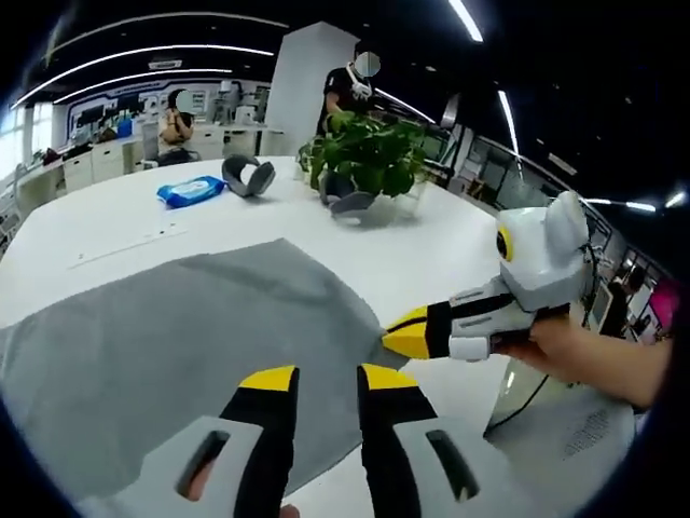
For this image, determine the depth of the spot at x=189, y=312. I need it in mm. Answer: I'd say 240mm.
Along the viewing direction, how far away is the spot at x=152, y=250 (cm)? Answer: It's 30.5cm away.
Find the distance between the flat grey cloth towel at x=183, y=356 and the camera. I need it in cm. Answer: 19.2cm, roughly.
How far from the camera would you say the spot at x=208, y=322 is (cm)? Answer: The depth is 24.0cm.
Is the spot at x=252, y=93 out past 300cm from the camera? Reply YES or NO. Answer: YES
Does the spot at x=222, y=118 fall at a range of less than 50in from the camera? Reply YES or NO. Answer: NO
